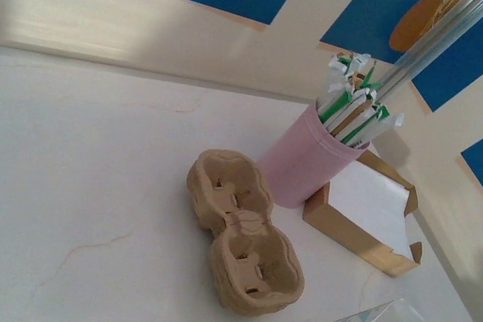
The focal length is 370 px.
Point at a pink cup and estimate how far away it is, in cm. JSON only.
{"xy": [306, 156], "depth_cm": 52.9}
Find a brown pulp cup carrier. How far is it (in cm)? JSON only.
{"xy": [256, 269], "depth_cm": 47.4}
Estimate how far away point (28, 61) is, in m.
0.51
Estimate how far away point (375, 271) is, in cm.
64.1
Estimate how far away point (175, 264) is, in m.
0.46
